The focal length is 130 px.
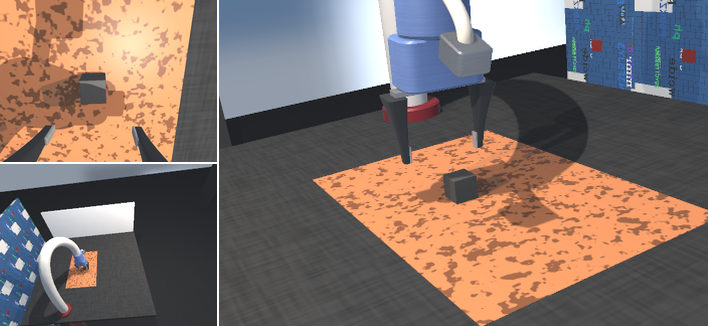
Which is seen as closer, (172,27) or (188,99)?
(172,27)

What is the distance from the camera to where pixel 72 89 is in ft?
0.50

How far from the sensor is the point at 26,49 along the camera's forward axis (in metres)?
0.14

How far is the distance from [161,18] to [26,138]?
0.22m

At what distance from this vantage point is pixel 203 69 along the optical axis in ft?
0.50

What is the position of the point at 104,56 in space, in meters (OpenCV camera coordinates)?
(-0.004, -0.026, 0.142)

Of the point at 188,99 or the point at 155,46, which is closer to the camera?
the point at 155,46

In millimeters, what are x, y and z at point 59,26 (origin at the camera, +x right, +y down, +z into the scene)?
(-48, -54, 130)

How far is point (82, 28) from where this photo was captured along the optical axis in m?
0.13

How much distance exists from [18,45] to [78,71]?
0.216ft

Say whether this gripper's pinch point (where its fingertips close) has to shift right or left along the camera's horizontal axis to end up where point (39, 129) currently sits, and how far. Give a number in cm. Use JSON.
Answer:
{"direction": "left", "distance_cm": 7.5}

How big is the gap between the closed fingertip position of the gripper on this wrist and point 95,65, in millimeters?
65

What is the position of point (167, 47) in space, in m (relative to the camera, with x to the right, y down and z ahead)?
(0.064, -0.035, 0.142)

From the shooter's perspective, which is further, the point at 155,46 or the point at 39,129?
the point at 39,129

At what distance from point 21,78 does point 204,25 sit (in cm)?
20.2

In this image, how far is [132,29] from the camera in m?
0.13

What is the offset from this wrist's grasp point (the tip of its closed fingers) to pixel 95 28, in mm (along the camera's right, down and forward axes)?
(1, -98, 6)

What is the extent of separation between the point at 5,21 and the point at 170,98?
0.20 m

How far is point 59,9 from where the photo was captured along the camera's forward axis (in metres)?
0.12

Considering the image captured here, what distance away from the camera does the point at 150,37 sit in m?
0.14

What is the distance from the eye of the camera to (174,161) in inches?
7.89

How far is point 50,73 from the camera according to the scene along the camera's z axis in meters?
0.15

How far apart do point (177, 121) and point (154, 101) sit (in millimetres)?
47

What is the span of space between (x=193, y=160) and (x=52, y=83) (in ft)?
0.76
